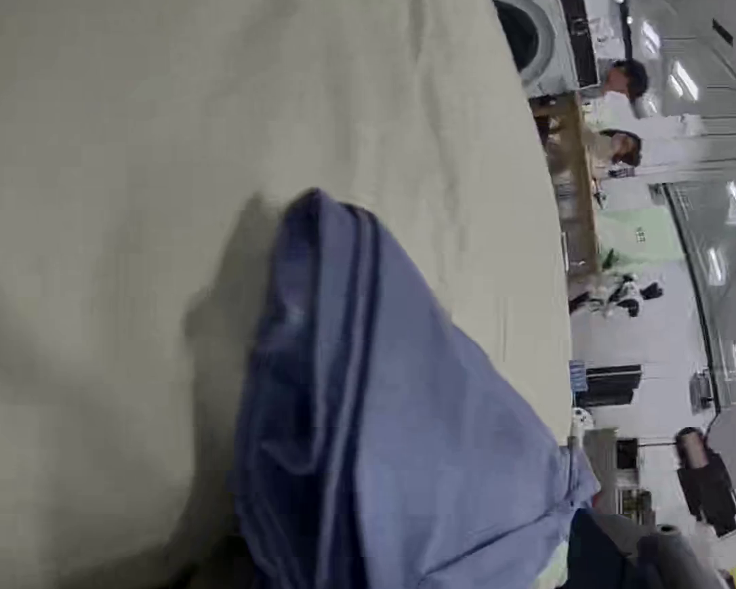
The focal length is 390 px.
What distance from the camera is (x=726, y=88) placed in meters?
4.404

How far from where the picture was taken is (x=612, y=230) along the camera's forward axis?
4.780 m

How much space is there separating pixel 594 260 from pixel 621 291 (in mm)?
1840

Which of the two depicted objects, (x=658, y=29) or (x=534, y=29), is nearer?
(x=534, y=29)

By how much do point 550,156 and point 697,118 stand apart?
18.373ft

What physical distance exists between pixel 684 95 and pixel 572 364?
26.698ft

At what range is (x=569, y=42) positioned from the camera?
43.21 inches

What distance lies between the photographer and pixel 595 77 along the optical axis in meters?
1.197

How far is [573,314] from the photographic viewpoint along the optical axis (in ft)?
13.801

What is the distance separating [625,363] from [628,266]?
1.353m

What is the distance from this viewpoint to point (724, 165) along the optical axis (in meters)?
4.730

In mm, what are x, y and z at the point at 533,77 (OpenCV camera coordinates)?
(600, -881, 1286)

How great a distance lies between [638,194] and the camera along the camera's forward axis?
5.643 m

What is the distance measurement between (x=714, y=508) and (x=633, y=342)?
5.374 metres

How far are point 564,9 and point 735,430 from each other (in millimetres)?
3659

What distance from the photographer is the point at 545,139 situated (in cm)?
225.1

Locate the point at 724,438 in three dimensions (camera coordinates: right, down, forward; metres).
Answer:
(3.166, 1.247, 2.250)

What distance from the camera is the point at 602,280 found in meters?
3.920

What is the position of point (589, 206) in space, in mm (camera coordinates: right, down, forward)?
(1140, -501, 1783)
